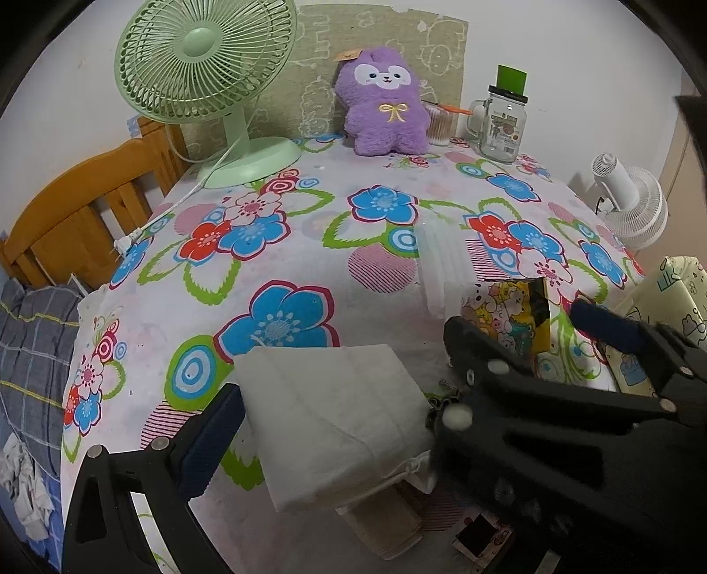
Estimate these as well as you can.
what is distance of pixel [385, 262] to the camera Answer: 21.7 cm.
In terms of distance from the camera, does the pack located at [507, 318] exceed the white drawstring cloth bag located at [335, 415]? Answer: Yes.
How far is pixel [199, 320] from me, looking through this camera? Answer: Approximately 18.3 cm.
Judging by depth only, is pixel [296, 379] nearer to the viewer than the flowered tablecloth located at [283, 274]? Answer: Yes.
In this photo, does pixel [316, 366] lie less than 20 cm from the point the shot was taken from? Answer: Yes.
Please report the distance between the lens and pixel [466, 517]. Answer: 10.3 cm, roughly.
